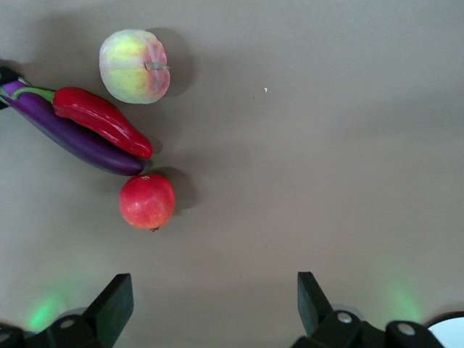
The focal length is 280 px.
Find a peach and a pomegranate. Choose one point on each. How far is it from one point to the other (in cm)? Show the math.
Peach: at (134, 65), depth: about 28.0 cm
Pomegranate: at (147, 201), depth: about 38.0 cm
Gap in the image plane: about 14.6 cm
Depth gap = 38.0 - 28.0 = 10.0 cm
Straight-line distance = sqrt(gap in the image plane^2 + depth gap^2) = sqrt(14.6^2 + 10.0^2) = 17.7 cm
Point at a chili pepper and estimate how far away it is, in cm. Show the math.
Location: (101, 119)
Opposite edges: (81, 125), (95, 95)
Apparent span = sqrt((95 - 81)^2 + (125 - 95)^2) = 33 px
Real span: about 4.1 cm
Depth = focal length * real span / apparent span = 280 * 4.1 / 33 = 34.8 cm
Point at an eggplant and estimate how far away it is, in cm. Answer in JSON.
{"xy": [76, 137], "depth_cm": 34.8}
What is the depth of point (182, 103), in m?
0.36
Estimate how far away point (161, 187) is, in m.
0.39
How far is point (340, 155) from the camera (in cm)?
37.6
